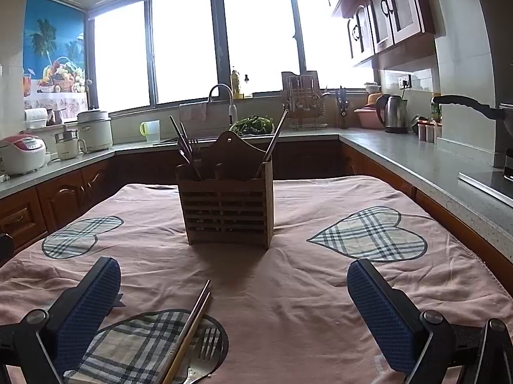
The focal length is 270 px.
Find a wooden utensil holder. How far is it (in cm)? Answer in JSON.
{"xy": [220, 211], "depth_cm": 43.7}
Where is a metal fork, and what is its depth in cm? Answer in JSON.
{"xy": [207, 352], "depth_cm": 22.7}
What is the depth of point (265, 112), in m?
2.032
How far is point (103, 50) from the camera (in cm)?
232.5
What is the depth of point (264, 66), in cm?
214.9
